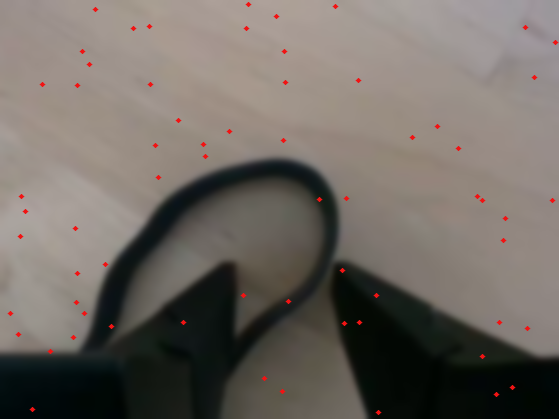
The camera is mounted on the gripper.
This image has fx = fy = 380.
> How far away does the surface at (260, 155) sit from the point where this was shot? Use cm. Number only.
11.5
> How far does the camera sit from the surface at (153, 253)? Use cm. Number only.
10.8
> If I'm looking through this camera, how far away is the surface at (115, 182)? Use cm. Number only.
11.1
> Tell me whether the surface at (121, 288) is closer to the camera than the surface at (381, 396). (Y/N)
N
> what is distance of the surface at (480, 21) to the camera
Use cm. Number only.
12.5
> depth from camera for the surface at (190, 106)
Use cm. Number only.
11.6
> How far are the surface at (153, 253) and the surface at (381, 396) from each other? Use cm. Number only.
7.0
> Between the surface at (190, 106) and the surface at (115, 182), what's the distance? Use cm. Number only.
3.3
